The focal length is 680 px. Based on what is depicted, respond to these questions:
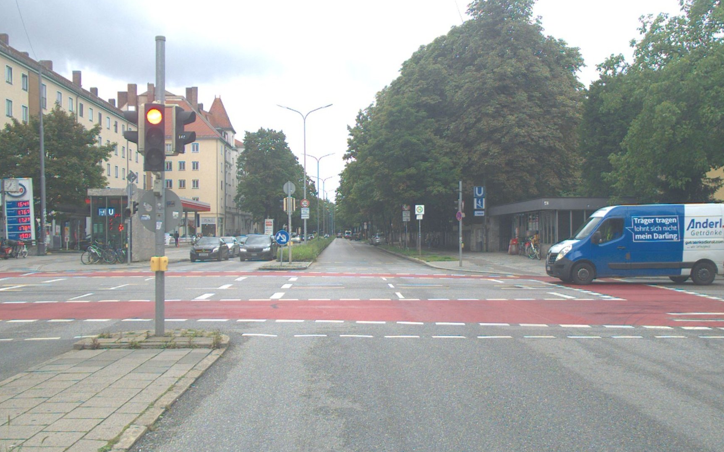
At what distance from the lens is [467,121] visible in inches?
1838

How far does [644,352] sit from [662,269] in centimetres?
1326

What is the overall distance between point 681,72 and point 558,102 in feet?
71.0

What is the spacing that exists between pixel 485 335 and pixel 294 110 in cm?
4157

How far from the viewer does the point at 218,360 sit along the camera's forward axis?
7937mm

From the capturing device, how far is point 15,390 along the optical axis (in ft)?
20.9

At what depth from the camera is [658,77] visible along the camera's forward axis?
28447 mm

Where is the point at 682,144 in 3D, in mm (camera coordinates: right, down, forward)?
(14417, -3499, 30596)

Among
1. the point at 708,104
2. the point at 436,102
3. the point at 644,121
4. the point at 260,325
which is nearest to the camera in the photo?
the point at 260,325

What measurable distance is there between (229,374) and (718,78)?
24.3 metres

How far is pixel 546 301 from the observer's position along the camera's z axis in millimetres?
15382

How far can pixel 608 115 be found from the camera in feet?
124

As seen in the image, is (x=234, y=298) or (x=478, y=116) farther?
(x=478, y=116)

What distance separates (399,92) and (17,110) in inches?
1373

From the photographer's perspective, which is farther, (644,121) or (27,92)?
(27,92)

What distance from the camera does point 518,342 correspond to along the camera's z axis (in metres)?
9.64

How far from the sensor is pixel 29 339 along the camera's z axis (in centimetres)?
1000

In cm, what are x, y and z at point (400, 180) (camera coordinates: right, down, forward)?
(270, -306, 4735)

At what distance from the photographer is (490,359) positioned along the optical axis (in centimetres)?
841

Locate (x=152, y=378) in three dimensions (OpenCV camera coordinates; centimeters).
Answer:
(-212, 148, 684)

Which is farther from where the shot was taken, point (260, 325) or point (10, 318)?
point (10, 318)

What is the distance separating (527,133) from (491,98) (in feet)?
11.9

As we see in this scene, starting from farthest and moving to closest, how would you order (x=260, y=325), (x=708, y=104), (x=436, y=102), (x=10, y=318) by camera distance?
(x=436, y=102) > (x=708, y=104) > (x=10, y=318) > (x=260, y=325)
